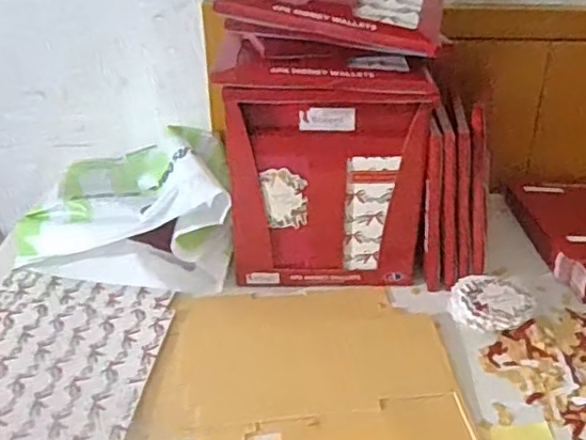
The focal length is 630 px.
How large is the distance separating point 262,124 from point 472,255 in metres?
0.28

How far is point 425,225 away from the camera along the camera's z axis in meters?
0.68

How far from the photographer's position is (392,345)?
638 millimetres

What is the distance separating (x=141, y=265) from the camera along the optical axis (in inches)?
27.40

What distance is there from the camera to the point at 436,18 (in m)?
0.57

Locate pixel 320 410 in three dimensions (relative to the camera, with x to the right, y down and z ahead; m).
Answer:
(0.025, 0.170, 0.561)

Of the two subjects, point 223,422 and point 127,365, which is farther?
point 127,365

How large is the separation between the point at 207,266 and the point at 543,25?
0.56 metres

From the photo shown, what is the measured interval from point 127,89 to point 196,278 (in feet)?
1.14

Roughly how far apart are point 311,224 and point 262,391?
0.19 metres

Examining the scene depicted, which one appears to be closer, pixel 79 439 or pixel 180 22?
pixel 79 439

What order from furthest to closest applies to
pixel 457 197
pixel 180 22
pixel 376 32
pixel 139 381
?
pixel 180 22 > pixel 457 197 > pixel 139 381 > pixel 376 32

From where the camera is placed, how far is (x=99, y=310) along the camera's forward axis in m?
0.69

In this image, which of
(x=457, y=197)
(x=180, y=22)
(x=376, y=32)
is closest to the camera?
(x=376, y=32)

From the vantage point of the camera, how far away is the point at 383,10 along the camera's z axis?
568 mm

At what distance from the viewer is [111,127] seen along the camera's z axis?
3.054 feet

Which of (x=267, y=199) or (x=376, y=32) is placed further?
(x=267, y=199)

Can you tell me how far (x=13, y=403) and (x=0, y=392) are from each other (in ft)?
0.07

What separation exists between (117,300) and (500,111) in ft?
1.94

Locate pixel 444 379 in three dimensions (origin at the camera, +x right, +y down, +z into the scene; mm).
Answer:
(145, 153, 594)

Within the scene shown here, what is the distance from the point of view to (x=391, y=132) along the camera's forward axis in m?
0.63

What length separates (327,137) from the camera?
0.64m

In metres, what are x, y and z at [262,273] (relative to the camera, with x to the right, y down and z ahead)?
(-0.035, 0.061, 0.717)
